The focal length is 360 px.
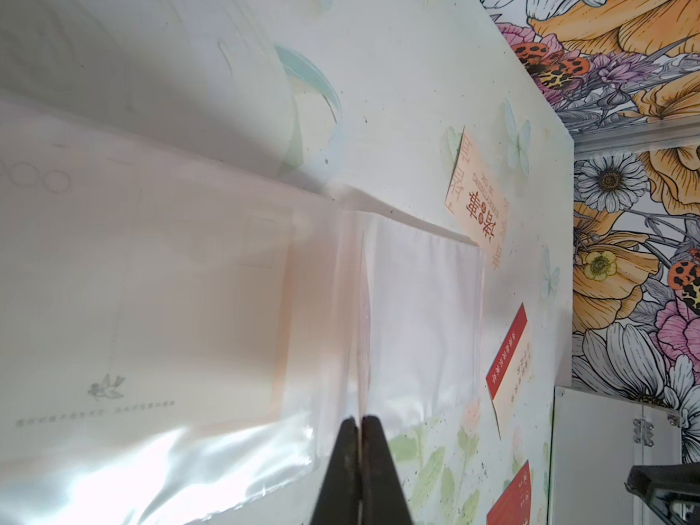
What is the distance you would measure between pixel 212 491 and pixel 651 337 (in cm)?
80.0

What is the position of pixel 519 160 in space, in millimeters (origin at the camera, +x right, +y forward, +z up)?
(237, 478, 134)

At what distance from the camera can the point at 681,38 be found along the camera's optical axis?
42.3 cm

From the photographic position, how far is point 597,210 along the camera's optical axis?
0.730 m

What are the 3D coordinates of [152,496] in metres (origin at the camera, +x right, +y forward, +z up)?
(-0.078, 0.151, -0.087)

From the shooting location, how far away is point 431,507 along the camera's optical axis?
12.64 inches

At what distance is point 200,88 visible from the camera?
0.545ft

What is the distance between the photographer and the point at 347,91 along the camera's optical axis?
235mm

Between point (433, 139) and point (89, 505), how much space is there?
1.012 feet

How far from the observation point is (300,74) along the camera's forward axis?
207 millimetres

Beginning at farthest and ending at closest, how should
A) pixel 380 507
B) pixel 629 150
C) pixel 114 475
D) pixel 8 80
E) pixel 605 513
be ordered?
pixel 629 150
pixel 605 513
pixel 114 475
pixel 8 80
pixel 380 507

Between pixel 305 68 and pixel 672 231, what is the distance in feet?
2.526

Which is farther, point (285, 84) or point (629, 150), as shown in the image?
point (629, 150)

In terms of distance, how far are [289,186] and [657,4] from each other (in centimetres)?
48.5

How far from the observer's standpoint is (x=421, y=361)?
0.283 m

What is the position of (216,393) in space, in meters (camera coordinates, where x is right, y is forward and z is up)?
(-0.058, 0.163, -0.053)

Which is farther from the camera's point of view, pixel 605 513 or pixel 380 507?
pixel 605 513

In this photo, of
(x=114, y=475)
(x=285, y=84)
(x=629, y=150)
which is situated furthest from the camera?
(x=629, y=150)

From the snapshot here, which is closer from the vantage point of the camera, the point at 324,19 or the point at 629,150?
the point at 324,19

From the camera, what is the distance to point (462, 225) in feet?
1.170

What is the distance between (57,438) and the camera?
0.131 m

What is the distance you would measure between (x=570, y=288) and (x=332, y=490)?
2.509 ft

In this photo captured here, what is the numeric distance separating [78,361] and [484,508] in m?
0.425
